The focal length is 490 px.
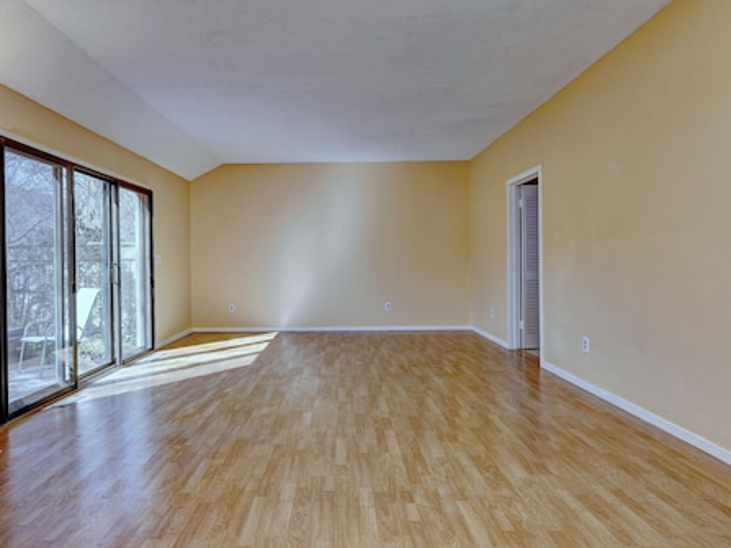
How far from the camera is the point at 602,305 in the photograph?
3.88 m

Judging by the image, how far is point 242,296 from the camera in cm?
757

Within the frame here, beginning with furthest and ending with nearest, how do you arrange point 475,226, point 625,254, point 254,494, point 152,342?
1. point 475,226
2. point 152,342
3. point 625,254
4. point 254,494

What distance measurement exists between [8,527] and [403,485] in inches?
67.9

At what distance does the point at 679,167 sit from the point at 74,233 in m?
4.56

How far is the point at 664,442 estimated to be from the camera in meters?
2.98

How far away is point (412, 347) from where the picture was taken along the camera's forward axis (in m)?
6.27

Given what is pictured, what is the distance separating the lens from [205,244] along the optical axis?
752 cm

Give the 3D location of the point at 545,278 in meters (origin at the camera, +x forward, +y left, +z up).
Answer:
(4.92, -1.76, -0.04)

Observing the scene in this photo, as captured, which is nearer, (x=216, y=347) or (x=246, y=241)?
(x=216, y=347)

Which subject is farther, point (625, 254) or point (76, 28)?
point (625, 254)

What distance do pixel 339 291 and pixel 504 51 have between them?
4.73m

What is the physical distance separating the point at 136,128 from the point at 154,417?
292cm

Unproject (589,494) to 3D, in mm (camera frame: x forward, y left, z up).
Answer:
(2347, -1027, -1015)

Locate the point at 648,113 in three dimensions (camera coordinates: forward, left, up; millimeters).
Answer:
(3240, -1820, 1040)

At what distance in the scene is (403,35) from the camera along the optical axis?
3224 millimetres

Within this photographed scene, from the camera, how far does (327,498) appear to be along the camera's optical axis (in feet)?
7.52

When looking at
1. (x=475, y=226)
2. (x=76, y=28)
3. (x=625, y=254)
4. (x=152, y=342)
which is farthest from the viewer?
(x=475, y=226)

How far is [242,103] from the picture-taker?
455cm

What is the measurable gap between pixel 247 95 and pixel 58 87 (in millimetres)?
1488

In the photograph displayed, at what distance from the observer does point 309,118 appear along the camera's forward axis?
5.09 meters

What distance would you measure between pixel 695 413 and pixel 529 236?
3257mm

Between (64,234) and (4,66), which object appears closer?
(4,66)
